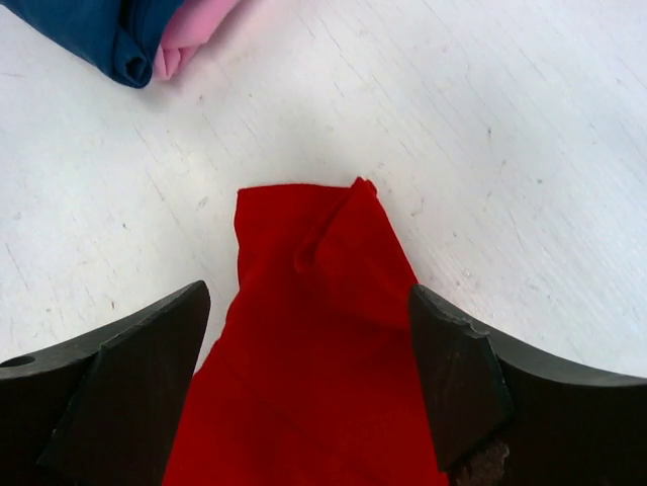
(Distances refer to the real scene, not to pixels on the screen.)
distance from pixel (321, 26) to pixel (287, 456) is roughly 239 millimetres
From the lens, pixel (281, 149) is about 227 millimetres away.
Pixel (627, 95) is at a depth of 203 millimetres.
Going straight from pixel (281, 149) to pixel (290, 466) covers 171 millimetres.
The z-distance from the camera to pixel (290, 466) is 203 millimetres.
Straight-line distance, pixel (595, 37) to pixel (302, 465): 272 millimetres.
